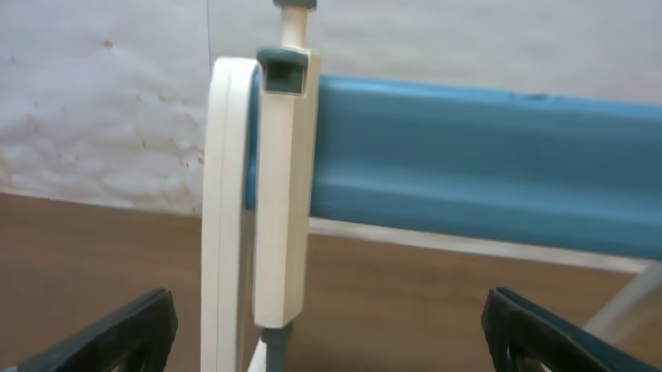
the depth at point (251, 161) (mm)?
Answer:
177
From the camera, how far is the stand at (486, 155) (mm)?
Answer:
162
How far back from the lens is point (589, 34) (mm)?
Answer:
402
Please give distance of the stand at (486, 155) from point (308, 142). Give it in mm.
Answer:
85
